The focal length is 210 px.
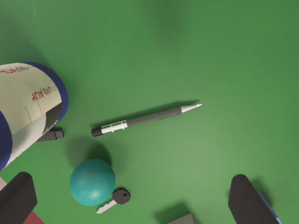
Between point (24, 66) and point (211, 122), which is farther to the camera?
point (211, 122)

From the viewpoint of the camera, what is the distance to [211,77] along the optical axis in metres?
0.186

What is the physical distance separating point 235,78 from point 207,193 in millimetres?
128

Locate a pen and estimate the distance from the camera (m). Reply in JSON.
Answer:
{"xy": [142, 120], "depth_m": 0.191}

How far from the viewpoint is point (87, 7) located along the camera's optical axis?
169 millimetres

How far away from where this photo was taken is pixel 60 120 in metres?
0.201

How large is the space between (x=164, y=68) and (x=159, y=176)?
114 mm

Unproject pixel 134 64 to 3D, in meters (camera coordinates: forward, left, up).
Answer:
(0.183, 0.013, 0.042)

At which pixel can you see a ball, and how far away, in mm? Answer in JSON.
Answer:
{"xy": [92, 182], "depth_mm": 178}

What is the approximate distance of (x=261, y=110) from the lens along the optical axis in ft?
0.640

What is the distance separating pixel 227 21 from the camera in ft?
0.559

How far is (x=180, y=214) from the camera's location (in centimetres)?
23.7

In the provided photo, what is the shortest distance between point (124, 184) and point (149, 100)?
0.100 meters

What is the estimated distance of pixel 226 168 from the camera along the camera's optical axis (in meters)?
0.216

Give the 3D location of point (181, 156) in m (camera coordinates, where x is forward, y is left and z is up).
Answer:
(0.212, -0.034, -0.046)

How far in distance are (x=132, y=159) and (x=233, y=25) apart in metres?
0.157

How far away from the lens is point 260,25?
17.1 cm

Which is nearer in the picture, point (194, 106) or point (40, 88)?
point (40, 88)

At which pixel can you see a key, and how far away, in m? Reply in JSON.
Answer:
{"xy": [117, 198], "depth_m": 0.227}
